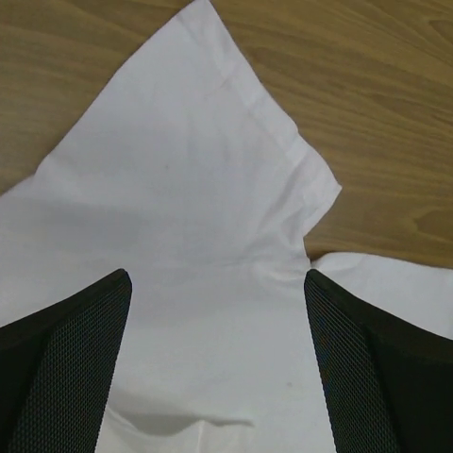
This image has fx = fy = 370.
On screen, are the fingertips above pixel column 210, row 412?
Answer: yes
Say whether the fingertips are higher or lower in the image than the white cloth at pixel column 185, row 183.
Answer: lower
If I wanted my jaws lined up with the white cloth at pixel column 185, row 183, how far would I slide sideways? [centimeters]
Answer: left by 2.5
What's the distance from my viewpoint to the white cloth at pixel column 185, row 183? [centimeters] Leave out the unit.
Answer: 26.0
